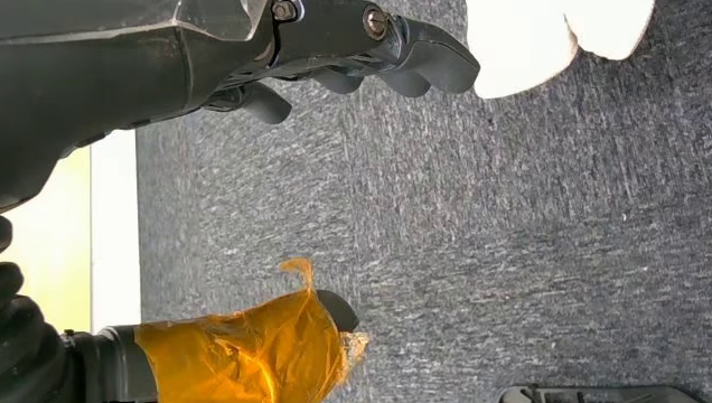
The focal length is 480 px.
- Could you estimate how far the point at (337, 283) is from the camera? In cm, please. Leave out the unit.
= 84.1
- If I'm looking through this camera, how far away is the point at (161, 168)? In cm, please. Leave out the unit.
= 131.4
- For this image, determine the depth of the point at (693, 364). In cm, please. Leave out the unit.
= 49.4
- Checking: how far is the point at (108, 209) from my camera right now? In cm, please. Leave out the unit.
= 134.1
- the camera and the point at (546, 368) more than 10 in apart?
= Yes.
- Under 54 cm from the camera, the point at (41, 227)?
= No.
